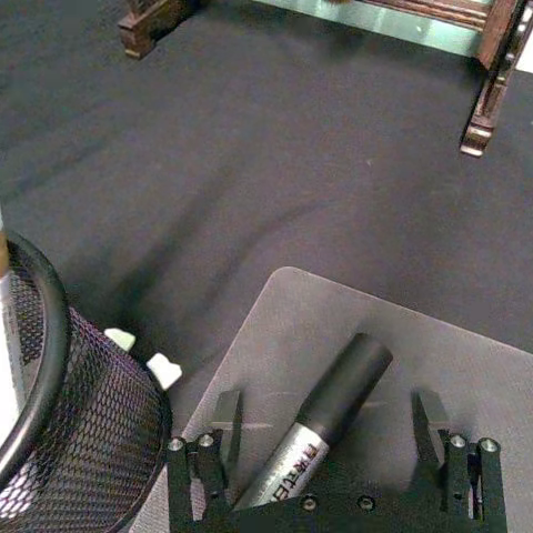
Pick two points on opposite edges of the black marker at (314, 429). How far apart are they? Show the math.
Physical span ≈ 1.7 cm
Endpoints: (297, 418), (334, 443)
Apparent span = sqrt((334 - 297)^2 + (443 - 418)^2) = 45 px
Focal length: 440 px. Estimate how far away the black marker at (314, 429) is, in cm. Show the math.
Depth = focal length * physical span / apparent span = 440 * 1.7 / 45 = 16.6 cm
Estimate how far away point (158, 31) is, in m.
0.325
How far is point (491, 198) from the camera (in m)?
0.246
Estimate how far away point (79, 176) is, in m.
0.260
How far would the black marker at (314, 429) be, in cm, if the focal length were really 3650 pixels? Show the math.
Depth = focal length * physical span / apparent span = 3650 * 1.7 / 45 = 137.9 cm
